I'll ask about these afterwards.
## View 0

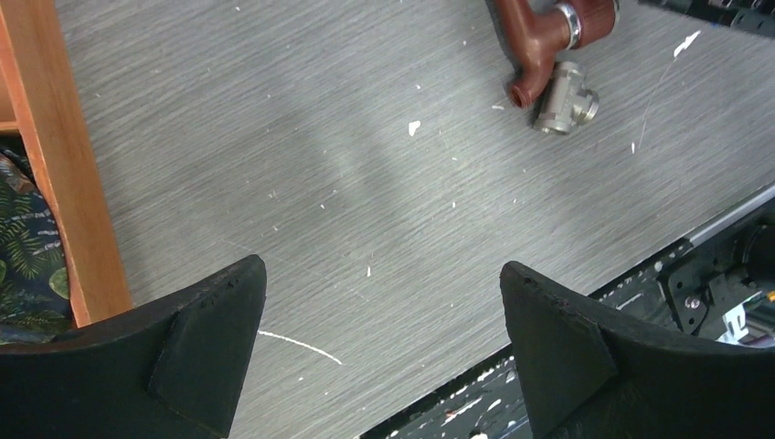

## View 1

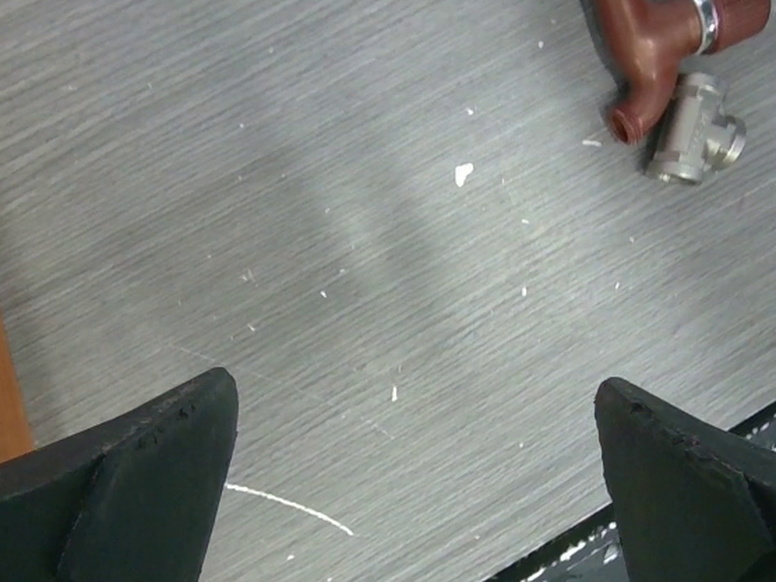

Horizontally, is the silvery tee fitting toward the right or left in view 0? Right
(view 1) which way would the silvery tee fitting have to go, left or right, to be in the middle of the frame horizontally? Left
